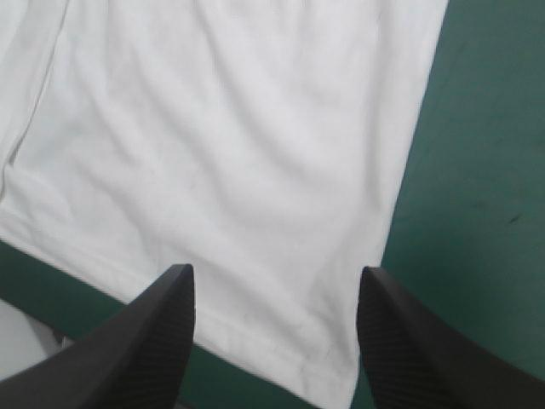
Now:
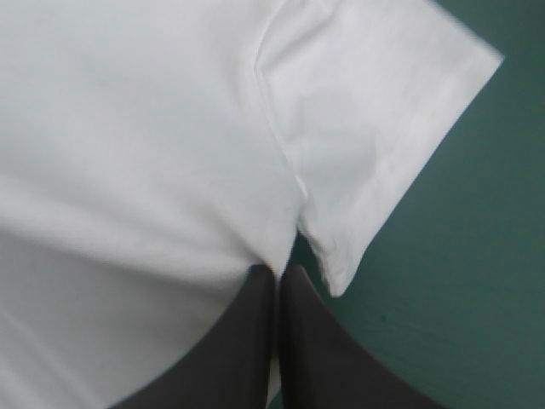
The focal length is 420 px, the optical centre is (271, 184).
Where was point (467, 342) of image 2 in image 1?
out of view
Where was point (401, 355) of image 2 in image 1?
out of view
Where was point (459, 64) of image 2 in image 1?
out of view
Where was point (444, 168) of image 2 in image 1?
out of view
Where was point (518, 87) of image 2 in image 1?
out of view
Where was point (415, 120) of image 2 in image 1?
out of view
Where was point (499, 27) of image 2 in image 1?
out of view
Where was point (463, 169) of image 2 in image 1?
out of view
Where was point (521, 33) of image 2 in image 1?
out of view
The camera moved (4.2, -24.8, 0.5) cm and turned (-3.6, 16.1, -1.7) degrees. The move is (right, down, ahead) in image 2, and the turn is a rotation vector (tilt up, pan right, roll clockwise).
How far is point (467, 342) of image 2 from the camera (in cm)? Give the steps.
In image 1: out of view, so can't triangulate
Estimated depth ≈ 25.9 cm
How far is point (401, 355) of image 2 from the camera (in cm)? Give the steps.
In image 1: out of view, so can't triangulate
Estimated depth ≈ 26.3 cm
